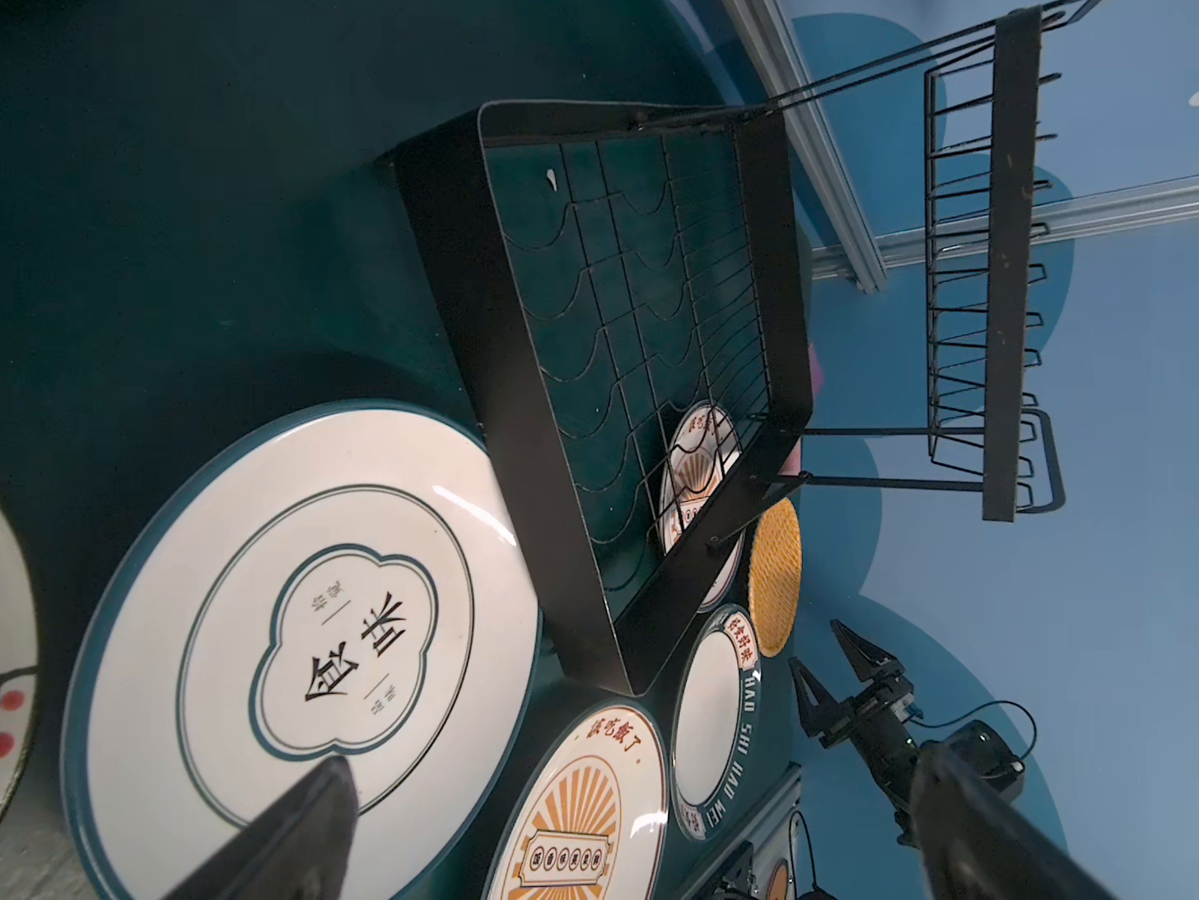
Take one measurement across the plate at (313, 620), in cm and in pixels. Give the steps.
Physical size ≈ 19.3 cm
Edges: (81, 652), (535, 648)
Size in the image = sqrt((535 - 81)^2 + (652 - 648)^2) = 454 px
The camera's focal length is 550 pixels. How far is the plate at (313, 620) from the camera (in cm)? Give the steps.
Distance from the camera = focal length * physical size / size in the image = 550 * 19.3 / 454 = 23.4 cm
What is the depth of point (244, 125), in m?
0.204
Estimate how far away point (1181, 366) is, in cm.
65.0
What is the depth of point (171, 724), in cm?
18.2
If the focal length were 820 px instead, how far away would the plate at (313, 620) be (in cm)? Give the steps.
Distance from the camera = focal length * physical size / size in the image = 820 * 19.3 / 454 = 34.9 cm
